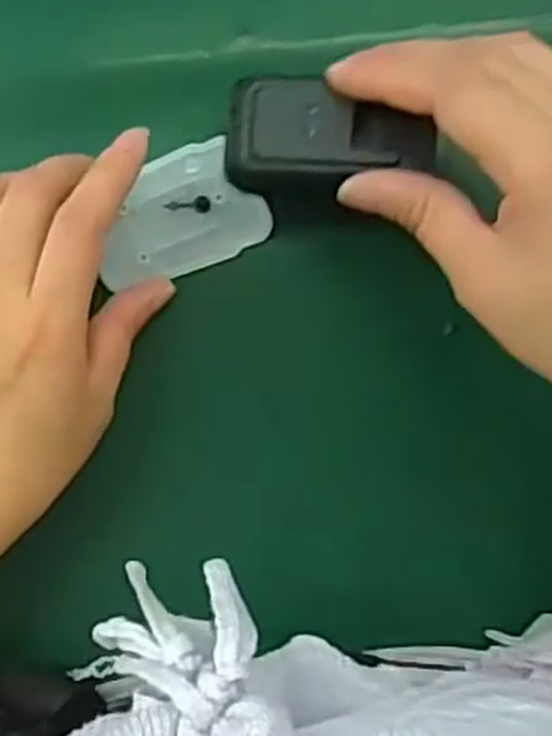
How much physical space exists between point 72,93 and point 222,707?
10.25 inches

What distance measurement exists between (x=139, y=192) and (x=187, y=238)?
26 millimetres

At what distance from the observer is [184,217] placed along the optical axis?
341mm

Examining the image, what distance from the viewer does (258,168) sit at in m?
0.30

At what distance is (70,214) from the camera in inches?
10.92

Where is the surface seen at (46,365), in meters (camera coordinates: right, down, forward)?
(-0.075, -0.001, 0.278)

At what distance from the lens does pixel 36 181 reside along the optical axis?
0.949 ft

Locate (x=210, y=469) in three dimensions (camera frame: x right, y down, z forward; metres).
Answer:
(-0.029, 0.043, 0.373)

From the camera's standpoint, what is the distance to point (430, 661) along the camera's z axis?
35.9 centimetres

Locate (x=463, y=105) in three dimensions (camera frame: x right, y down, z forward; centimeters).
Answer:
(5.2, -7.5, 26.4)

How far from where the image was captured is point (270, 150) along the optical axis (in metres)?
0.30

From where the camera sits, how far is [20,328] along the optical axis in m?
0.28

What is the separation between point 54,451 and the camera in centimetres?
29.2

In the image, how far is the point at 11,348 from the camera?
0.28 metres

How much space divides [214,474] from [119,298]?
0.09m
